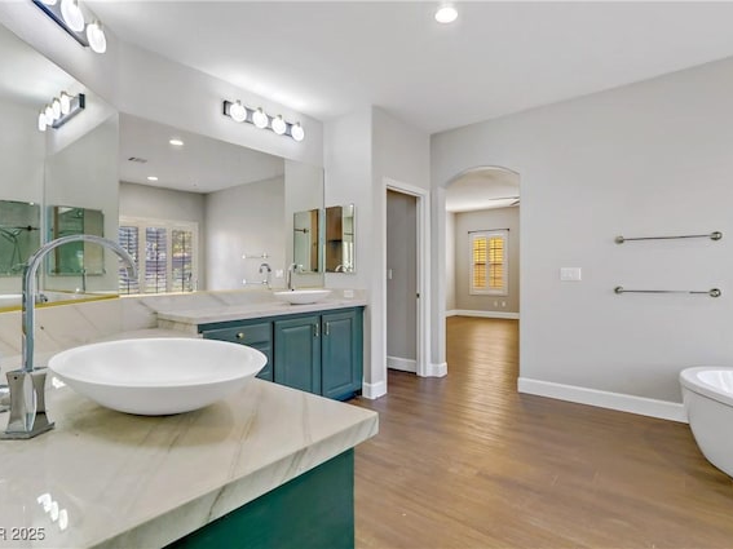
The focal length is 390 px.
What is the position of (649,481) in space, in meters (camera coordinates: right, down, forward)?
(1.57, 1.15, 2.09)

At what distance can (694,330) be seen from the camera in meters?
2.85

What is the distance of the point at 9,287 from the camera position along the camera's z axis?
1.58 meters

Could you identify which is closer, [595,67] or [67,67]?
[67,67]

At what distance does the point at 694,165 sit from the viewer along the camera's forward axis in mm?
2869

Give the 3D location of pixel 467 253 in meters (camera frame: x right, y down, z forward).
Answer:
(2.59, -0.53, 9.84)

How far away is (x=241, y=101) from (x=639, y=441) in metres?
3.92

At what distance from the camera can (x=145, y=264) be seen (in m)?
2.70

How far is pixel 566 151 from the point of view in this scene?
11.3ft

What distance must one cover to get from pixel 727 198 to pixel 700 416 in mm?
1655

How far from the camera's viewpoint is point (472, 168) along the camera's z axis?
4.11 m

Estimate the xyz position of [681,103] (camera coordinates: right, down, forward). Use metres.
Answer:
(2.46, -1.33, 2.91)

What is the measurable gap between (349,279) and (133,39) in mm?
2380

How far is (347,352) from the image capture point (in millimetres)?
3521

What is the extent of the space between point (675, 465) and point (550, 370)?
1332 mm

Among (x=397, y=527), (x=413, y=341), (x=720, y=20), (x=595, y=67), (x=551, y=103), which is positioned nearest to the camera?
(x=397, y=527)

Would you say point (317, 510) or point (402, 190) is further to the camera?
point (402, 190)

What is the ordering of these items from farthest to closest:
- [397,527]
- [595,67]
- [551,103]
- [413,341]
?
[413,341] → [551,103] → [595,67] → [397,527]

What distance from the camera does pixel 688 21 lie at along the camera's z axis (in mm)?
2314

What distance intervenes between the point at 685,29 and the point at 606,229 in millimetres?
1457

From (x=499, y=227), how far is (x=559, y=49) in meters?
6.80

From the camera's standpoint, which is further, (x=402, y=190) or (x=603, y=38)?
(x=402, y=190)

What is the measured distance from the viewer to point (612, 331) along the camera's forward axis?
3.21m
